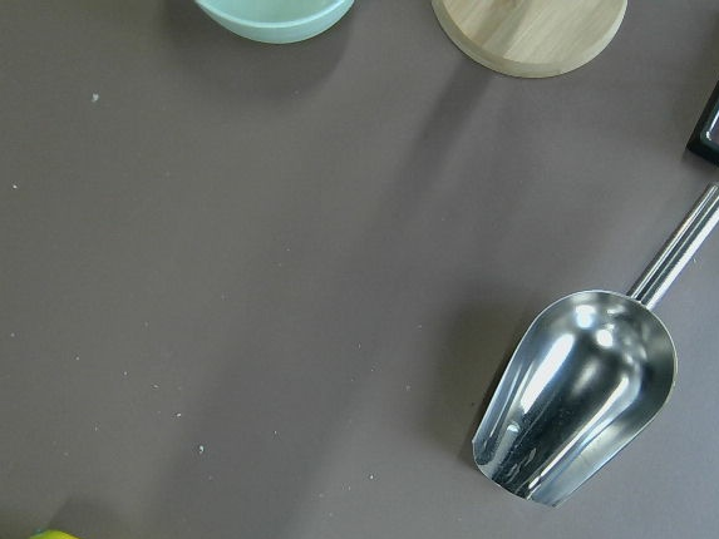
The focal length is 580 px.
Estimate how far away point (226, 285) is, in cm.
39.7
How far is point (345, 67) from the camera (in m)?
0.422
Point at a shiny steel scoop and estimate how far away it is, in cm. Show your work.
Location: (577, 395)
Edge pixels: (571, 294), (669, 392)
Size in pixels = sqrt((669 - 571)**2 + (392 - 294)**2) = 139 px
True size ~ 8.6 cm
Depth = focal length * true size / size in pixels = 580 * 8.6 / 139 = 35.9 cm
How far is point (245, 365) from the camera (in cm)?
39.1
